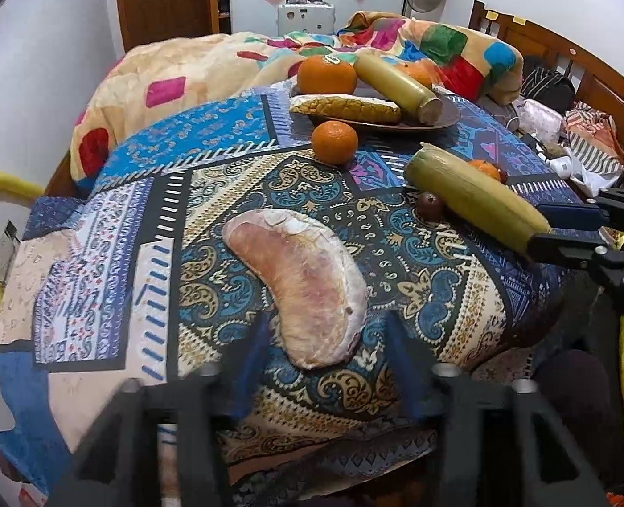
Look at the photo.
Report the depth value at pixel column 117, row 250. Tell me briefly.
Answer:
Roughly 15.9 cm from the viewpoint.
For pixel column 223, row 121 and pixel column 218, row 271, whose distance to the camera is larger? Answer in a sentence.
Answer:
Pixel column 223, row 121 is the farther one.
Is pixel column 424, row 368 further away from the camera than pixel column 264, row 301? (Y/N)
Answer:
N.
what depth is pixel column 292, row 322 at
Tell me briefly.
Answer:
Depth: 11.9 cm.
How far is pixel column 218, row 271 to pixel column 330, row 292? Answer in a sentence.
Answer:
The distance is about 6.8 cm.
